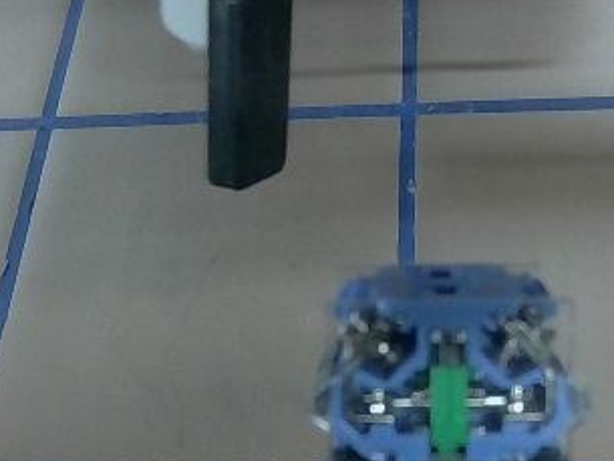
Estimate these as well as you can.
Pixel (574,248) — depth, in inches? approximately 20.7 inches
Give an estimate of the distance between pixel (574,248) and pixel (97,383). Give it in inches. approximately 11.0 inches
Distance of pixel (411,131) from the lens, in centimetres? approximately 58.4 centimetres
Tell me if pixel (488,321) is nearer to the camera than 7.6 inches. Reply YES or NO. YES
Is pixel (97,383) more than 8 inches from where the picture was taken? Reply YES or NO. YES
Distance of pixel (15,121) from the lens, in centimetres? approximately 63.5 centimetres
